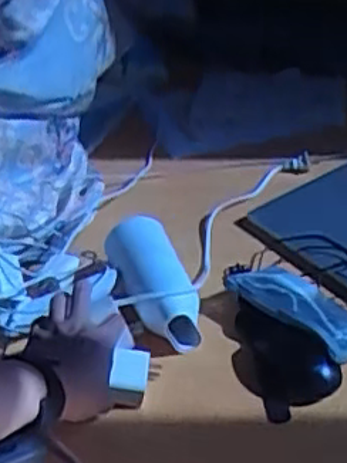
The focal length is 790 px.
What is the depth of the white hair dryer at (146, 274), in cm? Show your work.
Edges: (123, 219), (190, 350)
True span: about 17.8 cm
Apparent span = sqrt((190 - 123)^2 + (350 - 219)^2) = 147 px
Distance from the camera = focal length * true span / apparent span = 790 * 17.8 / 147 = 95.7 cm
